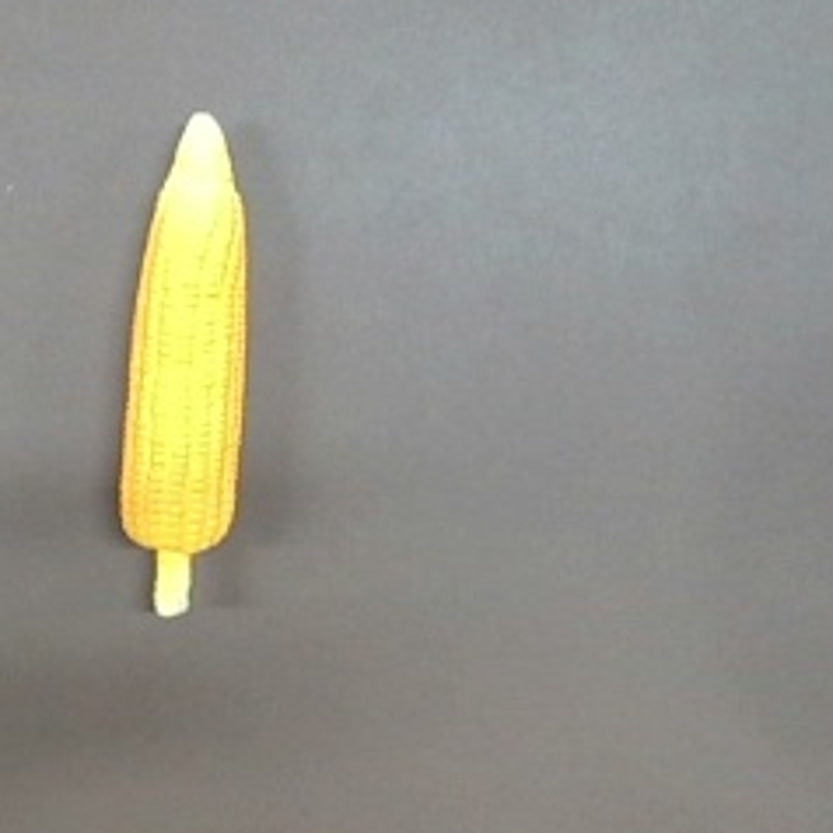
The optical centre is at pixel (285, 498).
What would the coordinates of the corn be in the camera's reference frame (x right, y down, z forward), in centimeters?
-3.9, -6.0, 54.9
